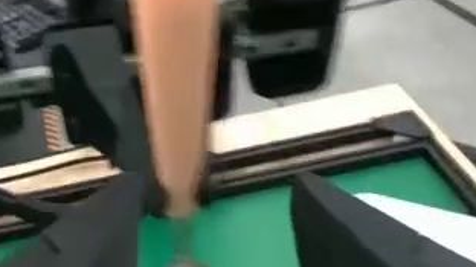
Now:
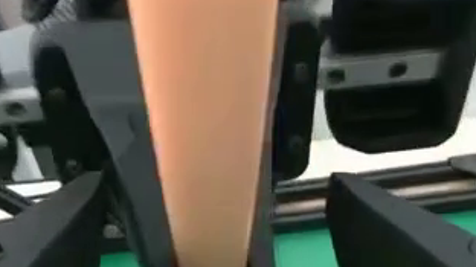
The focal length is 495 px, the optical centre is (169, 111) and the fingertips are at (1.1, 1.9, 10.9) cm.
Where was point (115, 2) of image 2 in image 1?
[96, 4]
